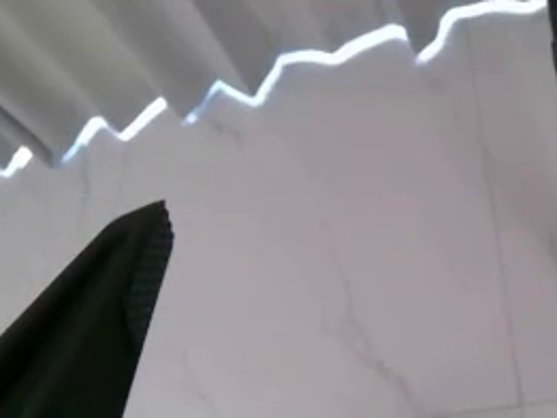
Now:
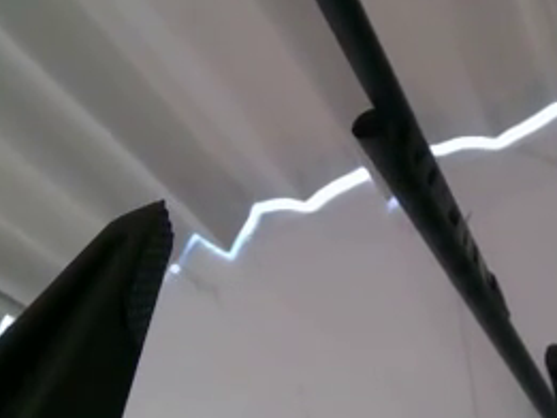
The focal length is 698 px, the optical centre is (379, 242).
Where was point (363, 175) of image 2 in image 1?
[392, 32]
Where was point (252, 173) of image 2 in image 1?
[284, 22]
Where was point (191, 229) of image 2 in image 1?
[216, 74]
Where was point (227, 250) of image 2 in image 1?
[251, 96]
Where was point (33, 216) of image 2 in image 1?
[61, 42]
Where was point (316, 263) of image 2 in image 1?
[343, 111]
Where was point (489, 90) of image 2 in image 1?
out of view
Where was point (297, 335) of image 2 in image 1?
[323, 175]
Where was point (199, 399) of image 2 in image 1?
[222, 231]
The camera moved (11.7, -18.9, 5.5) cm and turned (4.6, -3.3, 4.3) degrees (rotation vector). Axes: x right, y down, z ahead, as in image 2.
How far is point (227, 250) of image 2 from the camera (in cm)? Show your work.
Same point in image 1: (251, 96)
Lens distortion: small
Corrected for the turn = (251, 96) rotated by (-4.6, 3.3, -4.3) degrees = (285, 163)
Parallax in y = 163 - 250 = -87 px
Pixels from centre = 163 - 242 = -79 px
Depth = (focal length * move down - pixels from centre * move ahead) / parallax = (698 * (-18.9) - (-79) * 5.5) / (-87) = (-13192.2 - (-434.5)) / (-87) = -12757.7 / (-87) = 146.6 cm
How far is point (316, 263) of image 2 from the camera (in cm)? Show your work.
Same point in image 1: (343, 111)
Lens distortion: small
Corrected for the turn = (343, 111) rotated by (-4.6, 3.3, -4.3) degrees = (376, 170)
Parallax in y = 170 - 263 = -93 px
Pixels from centre = 170 - 242 = -72 px
Depth = (focal length * move down - pixels from centre * move ahead) / parallax = (698 * (-18.9) - (-72) * 5.5) / (-93) = (-13192.2 - (-396)) / (-93) = -12796.2 / (-93) = 137.6 cm
